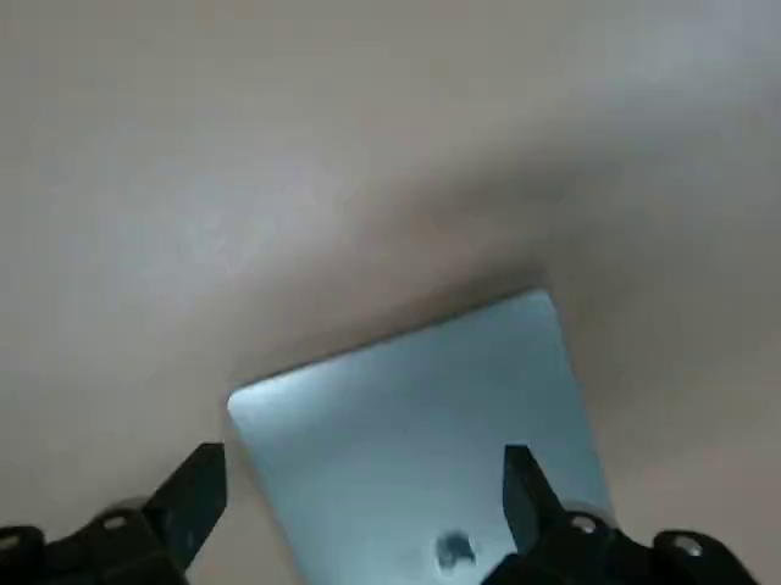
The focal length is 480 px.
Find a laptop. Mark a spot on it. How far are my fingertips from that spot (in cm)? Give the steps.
Where the fingertips would meet: pixel (367, 452), depth: about 15.6 cm
Laptop: pixel (375, 444), depth: about 30.7 cm
Ahead = object depth - fingertip depth = 30.7 - 15.6 = 15.1 cm
Right of the fingertips: about -0.3 cm
Down from the fingertips: about 4.4 cm
Total distance = sqrt(ahead^2 + right^2 + down^2) = sqrt(15.1^2 + (-0.3)^2 + 4.4^2) = 15.7 cm
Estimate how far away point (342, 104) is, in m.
0.276
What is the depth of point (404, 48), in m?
0.271
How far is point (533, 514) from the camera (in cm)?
10.7
